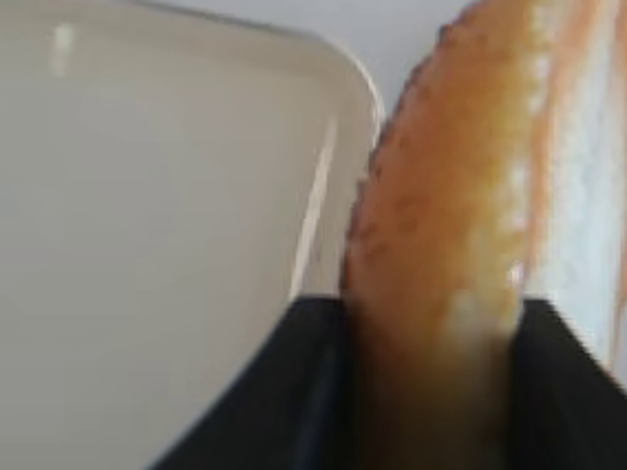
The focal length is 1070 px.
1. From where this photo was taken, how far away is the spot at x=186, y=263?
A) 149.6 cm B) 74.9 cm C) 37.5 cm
C) 37.5 cm
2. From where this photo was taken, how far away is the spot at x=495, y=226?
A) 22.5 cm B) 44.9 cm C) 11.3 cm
C) 11.3 cm
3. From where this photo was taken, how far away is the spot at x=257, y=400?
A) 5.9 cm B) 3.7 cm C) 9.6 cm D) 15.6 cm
C) 9.6 cm
